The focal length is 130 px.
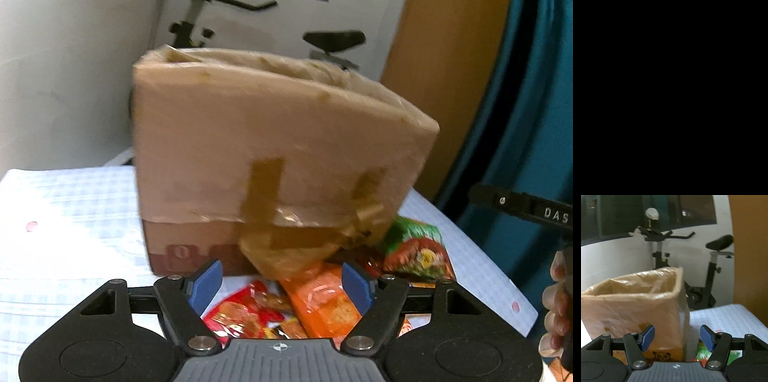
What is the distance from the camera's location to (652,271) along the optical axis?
42.8 cm

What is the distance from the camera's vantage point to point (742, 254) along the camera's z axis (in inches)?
21.45

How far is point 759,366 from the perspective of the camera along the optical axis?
0.142 feet

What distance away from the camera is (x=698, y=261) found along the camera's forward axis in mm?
1334

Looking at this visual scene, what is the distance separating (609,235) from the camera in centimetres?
127.8

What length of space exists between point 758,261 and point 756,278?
84mm

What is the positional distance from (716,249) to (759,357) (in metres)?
0.945

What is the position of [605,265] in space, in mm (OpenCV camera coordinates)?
(-729, -247, 1185)

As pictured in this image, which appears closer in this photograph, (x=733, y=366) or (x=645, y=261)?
(x=733, y=366)

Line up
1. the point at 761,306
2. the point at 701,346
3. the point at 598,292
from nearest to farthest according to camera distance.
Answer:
the point at 701,346, the point at 598,292, the point at 761,306

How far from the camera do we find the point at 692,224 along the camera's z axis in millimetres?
1346

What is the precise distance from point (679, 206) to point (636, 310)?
1588 mm

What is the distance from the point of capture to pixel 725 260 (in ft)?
3.757

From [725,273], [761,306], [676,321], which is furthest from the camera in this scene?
[725,273]

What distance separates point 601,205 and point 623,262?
2.702 ft

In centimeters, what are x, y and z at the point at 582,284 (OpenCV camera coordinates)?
(-88.3, -5.1, 99.6)

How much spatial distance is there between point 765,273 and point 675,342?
1.765 feet

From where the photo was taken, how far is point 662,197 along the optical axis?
152.7cm

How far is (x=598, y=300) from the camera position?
0.250 meters

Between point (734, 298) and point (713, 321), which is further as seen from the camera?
point (734, 298)

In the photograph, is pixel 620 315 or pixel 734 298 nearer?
pixel 620 315

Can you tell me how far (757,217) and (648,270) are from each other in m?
1.442

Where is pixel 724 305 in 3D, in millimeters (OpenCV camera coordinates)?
(541, 174, 1291)
